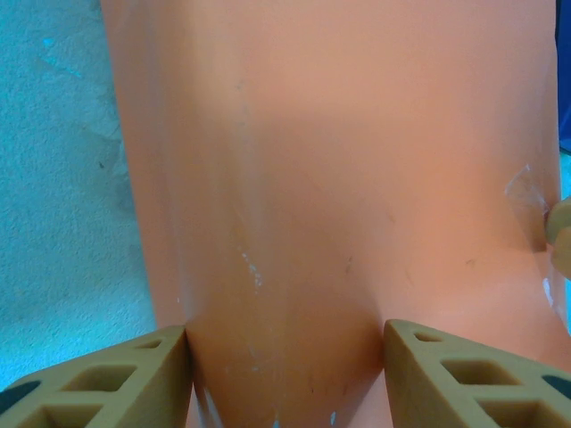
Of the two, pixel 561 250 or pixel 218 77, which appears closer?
pixel 218 77

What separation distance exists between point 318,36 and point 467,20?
0.064m

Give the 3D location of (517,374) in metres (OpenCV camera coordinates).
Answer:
(0.043, 0.030, 0.063)

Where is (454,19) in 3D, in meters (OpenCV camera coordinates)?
(0.056, -0.062, 0.111)

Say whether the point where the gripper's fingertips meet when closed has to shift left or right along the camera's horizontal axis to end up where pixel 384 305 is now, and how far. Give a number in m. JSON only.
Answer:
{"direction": "right", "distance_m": 0.026}

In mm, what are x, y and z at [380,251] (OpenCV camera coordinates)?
(26, 11, 91)

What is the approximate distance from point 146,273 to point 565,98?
32.7 centimetres

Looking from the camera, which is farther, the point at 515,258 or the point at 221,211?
the point at 515,258

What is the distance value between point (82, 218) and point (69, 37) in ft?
0.190

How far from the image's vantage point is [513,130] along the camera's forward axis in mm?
122

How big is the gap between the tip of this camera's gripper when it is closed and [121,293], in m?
0.062

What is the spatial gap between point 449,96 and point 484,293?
2.53 inches

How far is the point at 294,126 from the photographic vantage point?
80mm

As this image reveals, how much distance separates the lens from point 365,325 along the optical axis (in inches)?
3.45

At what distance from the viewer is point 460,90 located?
0.361 ft

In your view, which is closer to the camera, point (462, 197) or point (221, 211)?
point (221, 211)

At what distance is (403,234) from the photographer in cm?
9.5

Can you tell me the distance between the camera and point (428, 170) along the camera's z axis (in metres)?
0.102

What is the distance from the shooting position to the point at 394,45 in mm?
97

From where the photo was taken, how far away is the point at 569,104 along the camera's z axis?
0.882 ft

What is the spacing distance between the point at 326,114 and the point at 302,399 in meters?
0.067

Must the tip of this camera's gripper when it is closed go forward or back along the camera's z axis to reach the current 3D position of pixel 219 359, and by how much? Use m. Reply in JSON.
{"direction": "back", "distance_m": 0.017}

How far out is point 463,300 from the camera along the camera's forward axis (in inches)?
4.24

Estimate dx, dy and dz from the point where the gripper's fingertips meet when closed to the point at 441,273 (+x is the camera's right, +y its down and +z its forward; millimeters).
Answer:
(46, -16, 9)
